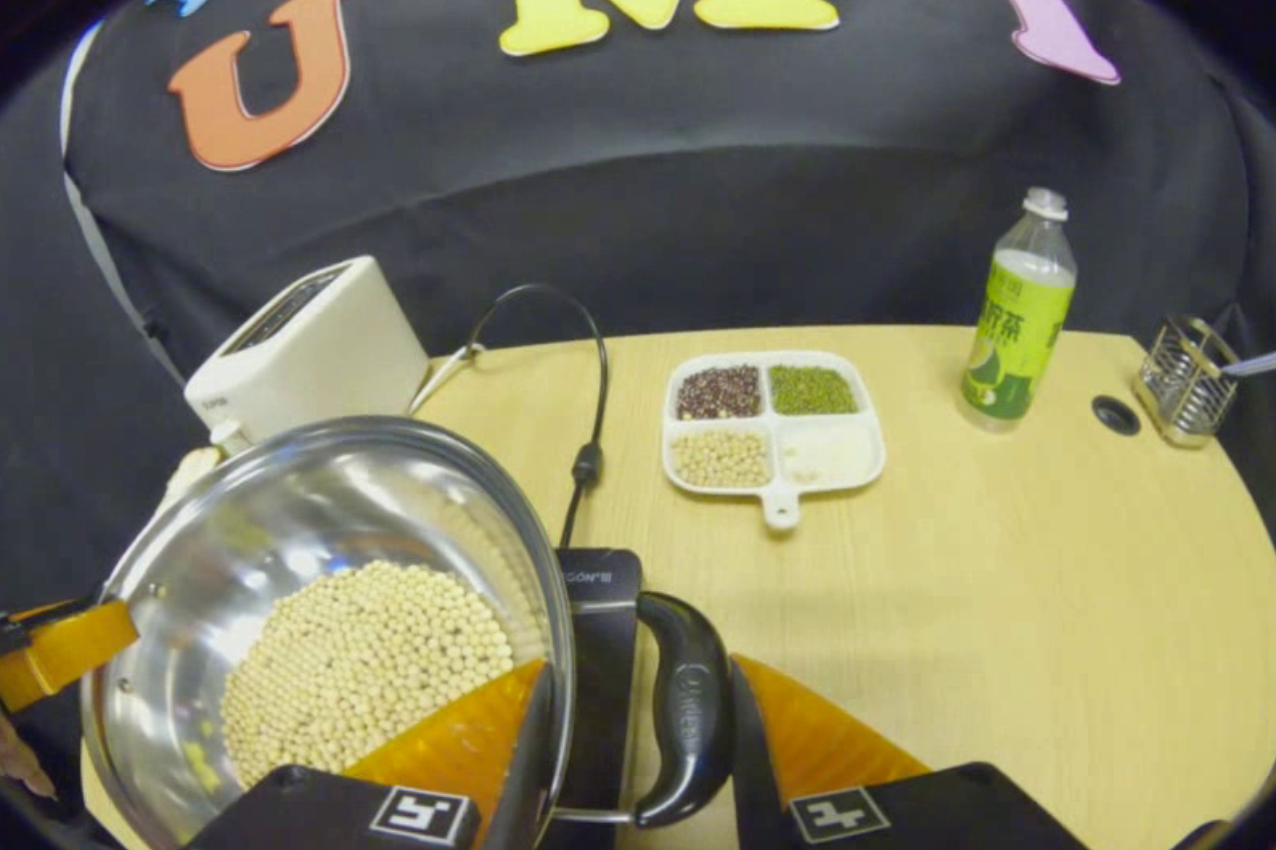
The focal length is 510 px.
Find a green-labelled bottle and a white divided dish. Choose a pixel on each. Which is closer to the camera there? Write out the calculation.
Green-labelled bottle: at (1018, 310), depth ≈ 26.1 cm
White divided dish: at (775, 431), depth ≈ 36.1 cm
Depths: 26.1 < 36.1
Closer: green-labelled bottle
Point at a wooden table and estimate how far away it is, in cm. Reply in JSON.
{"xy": [1043, 600], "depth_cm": 23.6}
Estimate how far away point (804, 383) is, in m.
0.40
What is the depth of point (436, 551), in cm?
21.4
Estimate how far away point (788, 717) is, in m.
0.10
